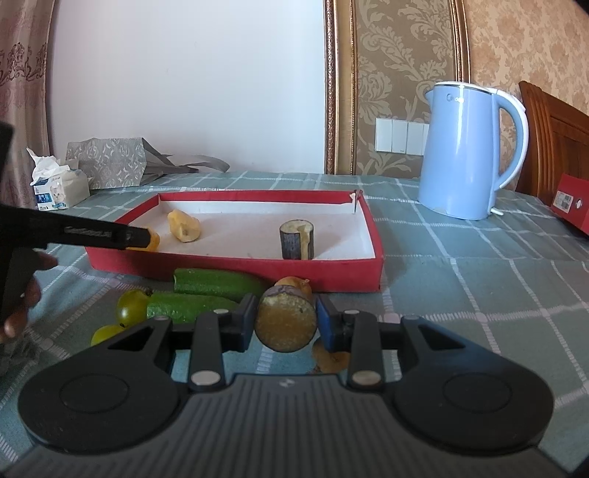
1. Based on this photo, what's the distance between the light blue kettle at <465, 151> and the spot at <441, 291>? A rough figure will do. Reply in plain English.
Close to 0.28m.
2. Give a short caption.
A black gripper holds a round slice in front of a red and white tray on a checked cloth.
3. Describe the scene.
A black gripper holds a round, pale piece with a dark rim above a surface covered in blue-green checked cloth. Behind it are green vegetables or fruits and a red-edged tray with a white inside holding a few pieces of food. A light blue kettle, a tissue box and a grey patterned bag are further back, and part of a hand shows at the left.
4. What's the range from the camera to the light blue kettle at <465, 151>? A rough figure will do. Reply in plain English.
I'd estimate 0.37m.
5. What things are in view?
Gripper, round slice, green produce, red-edged tray, kettle, tissue box, grey bag, checked cloth, curtain, part of a hand
